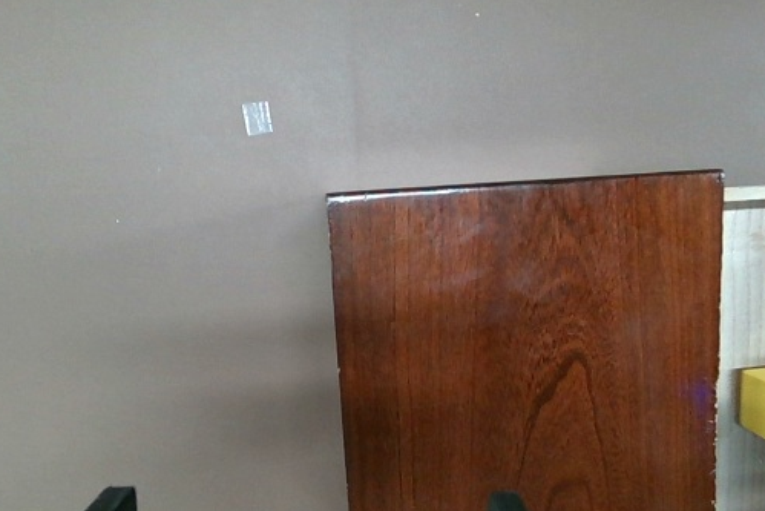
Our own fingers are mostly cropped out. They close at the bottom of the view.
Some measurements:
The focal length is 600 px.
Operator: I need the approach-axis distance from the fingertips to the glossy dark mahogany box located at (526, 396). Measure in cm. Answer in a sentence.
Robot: Counting only the direction the gripper points, the glossy dark mahogany box located at (526, 396) is ahead of the jaw tips by 22.6 centimeters.
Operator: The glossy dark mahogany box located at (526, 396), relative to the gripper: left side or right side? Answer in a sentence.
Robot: To grasp the glossy dark mahogany box located at (526, 396), the jaws have to slide right.
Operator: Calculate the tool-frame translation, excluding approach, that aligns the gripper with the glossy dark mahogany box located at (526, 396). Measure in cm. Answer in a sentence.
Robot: The sideways and vertical offset from the gripper's axis to the glossy dark mahogany box located at (526, 396) is 12.6 centimeters to the right and 3.5 centimeters down.
